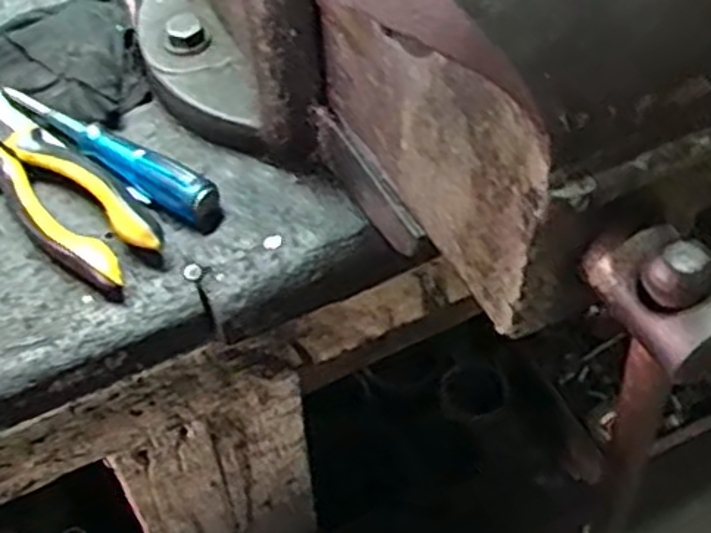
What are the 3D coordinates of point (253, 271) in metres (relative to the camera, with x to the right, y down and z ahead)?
(-0.059, 0.003, 0.512)

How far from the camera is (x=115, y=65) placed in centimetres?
59.8

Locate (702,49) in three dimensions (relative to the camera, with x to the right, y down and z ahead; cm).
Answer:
(12.1, -7.6, 31.6)

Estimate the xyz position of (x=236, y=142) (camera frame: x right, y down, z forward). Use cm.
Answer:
(-7.5, -7.8, 55.1)

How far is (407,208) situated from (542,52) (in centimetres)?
19.3

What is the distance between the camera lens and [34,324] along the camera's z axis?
49.4 cm

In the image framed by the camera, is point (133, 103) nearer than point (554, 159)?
No

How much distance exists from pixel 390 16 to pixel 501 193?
98mm

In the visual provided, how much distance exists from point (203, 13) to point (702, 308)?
1.318 ft

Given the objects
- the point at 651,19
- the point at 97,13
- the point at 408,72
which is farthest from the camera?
the point at 97,13

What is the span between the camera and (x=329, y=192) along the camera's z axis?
0.545 metres

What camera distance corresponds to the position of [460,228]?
0.410m

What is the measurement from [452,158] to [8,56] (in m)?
0.379

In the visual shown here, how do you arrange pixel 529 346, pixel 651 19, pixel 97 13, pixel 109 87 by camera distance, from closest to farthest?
1. pixel 651 19
2. pixel 109 87
3. pixel 97 13
4. pixel 529 346

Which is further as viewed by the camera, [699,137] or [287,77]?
[287,77]

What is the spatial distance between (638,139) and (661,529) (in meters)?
1.101

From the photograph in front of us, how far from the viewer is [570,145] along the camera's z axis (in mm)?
315

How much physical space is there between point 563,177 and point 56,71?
404 mm

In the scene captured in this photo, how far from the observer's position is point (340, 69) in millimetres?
477

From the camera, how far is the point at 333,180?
550 mm

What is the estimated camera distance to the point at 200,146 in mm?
568

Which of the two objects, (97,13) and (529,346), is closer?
(97,13)

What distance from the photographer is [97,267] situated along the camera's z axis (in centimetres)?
50.3
